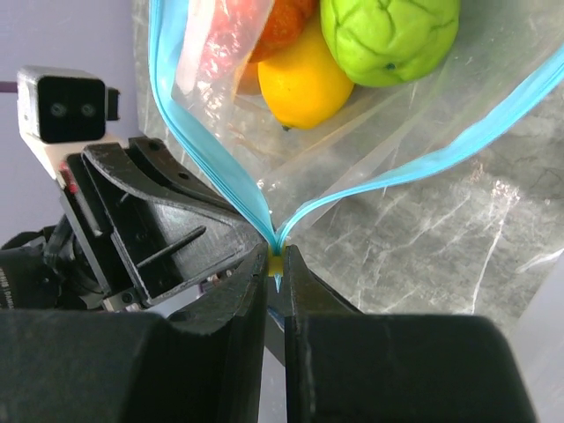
The separation between the fingertips and the zipper near 242,201 measures 27 millimeters.
From the fingertips, the distance to the lime near 388,35 comes to 108 millimeters.
The forward offset of the lemon near 300,84 from the gripper's fingertips along the approach axis is 113 millimeters.
Taken left-right from the claw, the lemon near 300,84 is located 11 millimeters to the right.
